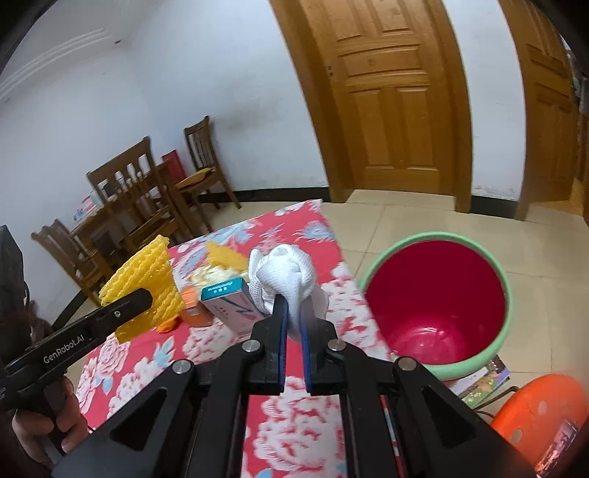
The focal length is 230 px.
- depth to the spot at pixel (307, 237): 0.42m
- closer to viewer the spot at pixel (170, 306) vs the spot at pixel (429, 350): the spot at pixel (170, 306)
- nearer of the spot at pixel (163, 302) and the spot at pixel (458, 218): the spot at pixel (163, 302)
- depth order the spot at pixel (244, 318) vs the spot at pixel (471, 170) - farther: the spot at pixel (471, 170)
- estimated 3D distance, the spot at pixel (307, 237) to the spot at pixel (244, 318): 0.21m
